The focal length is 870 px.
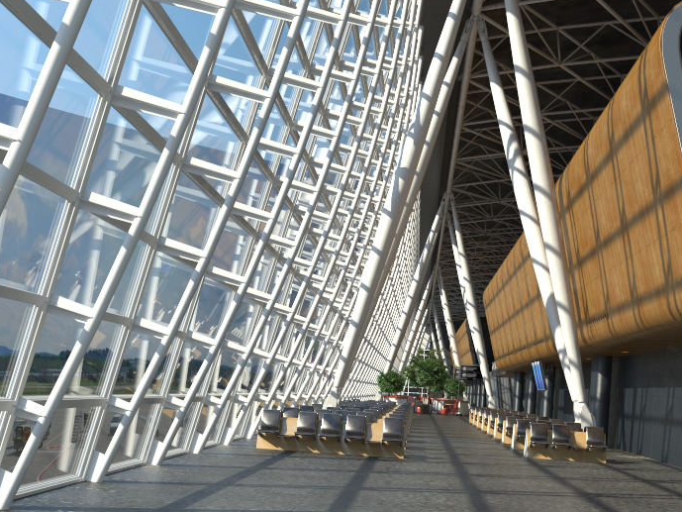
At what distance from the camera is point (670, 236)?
16.6m

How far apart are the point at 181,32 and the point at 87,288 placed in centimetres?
326

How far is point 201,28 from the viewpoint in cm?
1139

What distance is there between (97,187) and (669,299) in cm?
1189

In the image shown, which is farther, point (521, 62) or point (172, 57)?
point (521, 62)

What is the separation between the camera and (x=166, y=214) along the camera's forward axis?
1172cm

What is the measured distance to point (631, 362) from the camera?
27.7 metres

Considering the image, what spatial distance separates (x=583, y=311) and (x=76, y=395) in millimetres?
18112

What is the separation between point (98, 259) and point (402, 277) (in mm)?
45130

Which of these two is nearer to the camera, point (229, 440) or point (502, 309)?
point (229, 440)

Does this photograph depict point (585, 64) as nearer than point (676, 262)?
No

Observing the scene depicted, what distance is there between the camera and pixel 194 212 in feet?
43.1

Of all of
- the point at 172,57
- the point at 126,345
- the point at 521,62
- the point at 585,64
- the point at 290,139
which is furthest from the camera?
the point at 585,64

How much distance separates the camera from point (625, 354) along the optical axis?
2760cm

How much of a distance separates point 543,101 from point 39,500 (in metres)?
43.6

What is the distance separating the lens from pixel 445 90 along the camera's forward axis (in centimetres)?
3093

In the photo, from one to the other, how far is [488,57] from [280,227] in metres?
14.7

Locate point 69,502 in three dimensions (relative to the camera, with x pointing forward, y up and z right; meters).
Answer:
(9.29, -2.71, -3.01)

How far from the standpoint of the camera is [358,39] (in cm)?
2168

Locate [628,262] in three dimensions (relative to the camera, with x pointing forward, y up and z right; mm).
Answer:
(19825, -189, 6329)

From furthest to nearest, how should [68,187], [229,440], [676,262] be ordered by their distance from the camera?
[229,440]
[676,262]
[68,187]

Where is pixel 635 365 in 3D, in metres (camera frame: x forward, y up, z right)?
(26.99, -3.38, 9.02)

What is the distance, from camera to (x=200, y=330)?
601 inches
